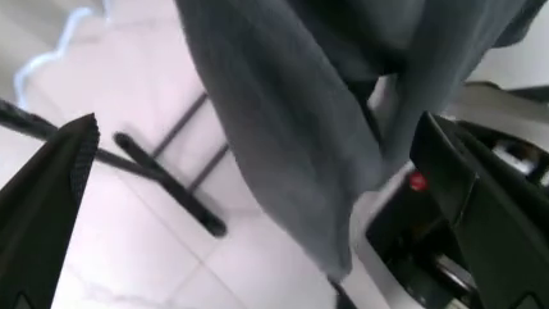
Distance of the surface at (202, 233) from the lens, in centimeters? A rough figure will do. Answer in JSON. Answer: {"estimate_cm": 103}
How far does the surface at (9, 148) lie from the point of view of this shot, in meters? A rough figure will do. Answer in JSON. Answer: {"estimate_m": 1.16}
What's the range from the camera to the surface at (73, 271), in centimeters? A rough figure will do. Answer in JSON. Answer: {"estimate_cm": 104}
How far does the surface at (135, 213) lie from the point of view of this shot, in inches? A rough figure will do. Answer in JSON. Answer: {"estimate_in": 42}
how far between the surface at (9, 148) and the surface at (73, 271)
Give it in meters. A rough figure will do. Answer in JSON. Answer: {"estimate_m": 0.44}
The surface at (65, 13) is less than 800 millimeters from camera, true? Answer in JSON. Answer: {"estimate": false}
